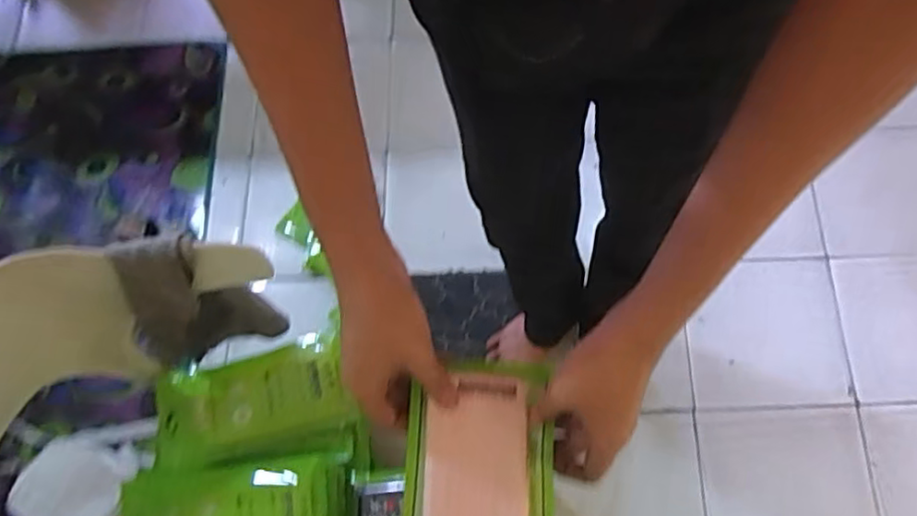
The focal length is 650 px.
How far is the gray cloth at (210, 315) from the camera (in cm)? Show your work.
Edge pixels: (144, 352), (279, 310)
Actual span ≈ 15.0 cm
Span in the image = √((279 - 144)² + (352 - 310)²) = 141 px
Distance = focal length × actual span / span in the image = 650 × 15.0 / 141 = 69.1 cm
